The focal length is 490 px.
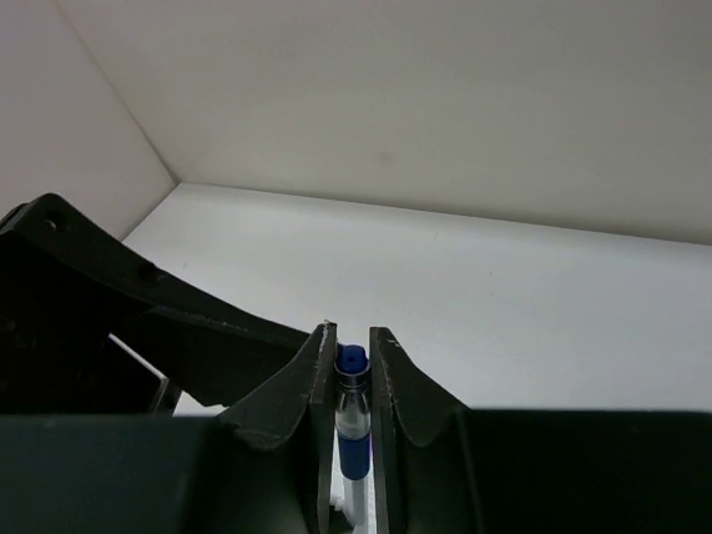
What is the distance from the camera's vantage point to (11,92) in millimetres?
716

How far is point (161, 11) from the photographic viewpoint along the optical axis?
0.660 metres

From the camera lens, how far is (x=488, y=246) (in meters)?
0.621

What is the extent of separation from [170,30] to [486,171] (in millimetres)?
479

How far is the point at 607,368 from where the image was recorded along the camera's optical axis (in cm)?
46.7

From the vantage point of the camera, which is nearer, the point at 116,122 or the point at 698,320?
the point at 698,320

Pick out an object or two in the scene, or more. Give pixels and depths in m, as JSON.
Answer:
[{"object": "pen", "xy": [352, 409], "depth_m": 0.142}]

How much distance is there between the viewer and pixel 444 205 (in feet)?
2.240

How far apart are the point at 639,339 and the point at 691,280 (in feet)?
0.313

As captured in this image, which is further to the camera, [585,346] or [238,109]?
[238,109]

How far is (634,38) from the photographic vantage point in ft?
1.388

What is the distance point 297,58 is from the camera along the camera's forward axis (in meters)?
0.611

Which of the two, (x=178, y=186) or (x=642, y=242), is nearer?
(x=642, y=242)

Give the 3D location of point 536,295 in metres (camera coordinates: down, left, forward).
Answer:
(0.031, -0.202, 0.549)

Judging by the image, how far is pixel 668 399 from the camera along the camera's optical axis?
43.1cm

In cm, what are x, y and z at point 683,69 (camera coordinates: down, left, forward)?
(-17.1, -28.4, 42.3)

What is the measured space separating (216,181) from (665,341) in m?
0.756

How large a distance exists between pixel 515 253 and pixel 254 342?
49.0 centimetres
